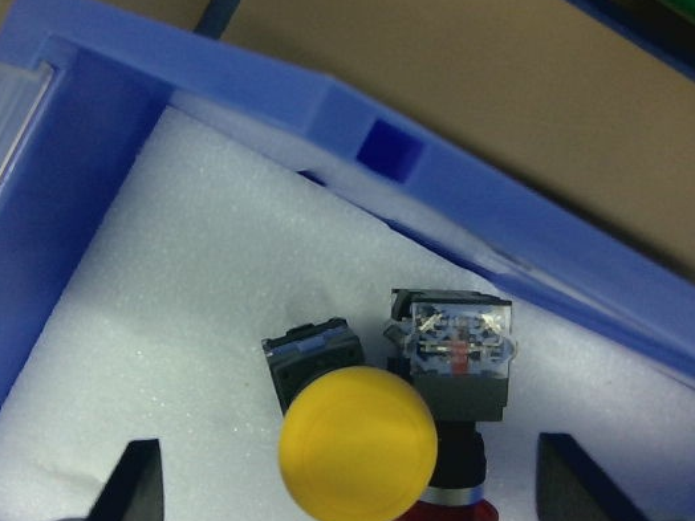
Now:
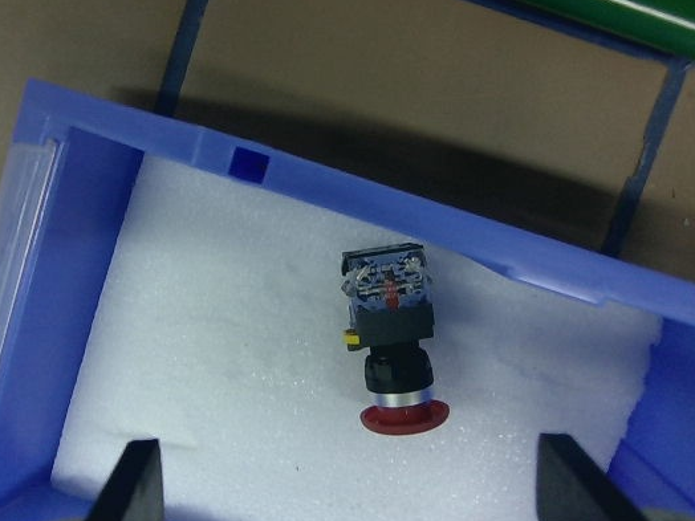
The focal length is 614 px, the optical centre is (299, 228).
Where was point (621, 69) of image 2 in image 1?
out of view
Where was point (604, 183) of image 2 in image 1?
[691, 259]
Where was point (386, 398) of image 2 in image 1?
[423, 490]
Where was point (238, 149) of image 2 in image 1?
[378, 123]
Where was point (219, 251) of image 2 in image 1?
[235, 258]
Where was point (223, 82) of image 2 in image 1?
[273, 46]
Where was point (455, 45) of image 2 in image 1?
[559, 62]
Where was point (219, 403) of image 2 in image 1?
[196, 454]
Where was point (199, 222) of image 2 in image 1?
[217, 215]
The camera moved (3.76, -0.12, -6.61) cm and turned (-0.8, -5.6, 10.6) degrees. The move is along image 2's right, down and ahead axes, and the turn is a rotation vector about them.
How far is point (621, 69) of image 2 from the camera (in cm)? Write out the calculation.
Match in image 1: out of view, so can't triangulate
Depth by eye ≈ 30.4 cm
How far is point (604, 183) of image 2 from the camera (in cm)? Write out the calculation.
Match in image 1: (691, 259)
Lens distortion: small
Corrected for the turn = (691, 259) rotated by (0.8, 5.6, -10.6) degrees = (779, 169)
Shift in x = 779 - 604 = 175 px
Pixels from centre = 779 - 299 = 480 px
Depth = (focal length * move right - pixels from centre * move ahead) / shift = (614 * 3.76 - 480 * (-6.61)) / 175 = (2308.64 - (-3172.8)) / 175 = 5481.44 / 175 = 31.3 cm
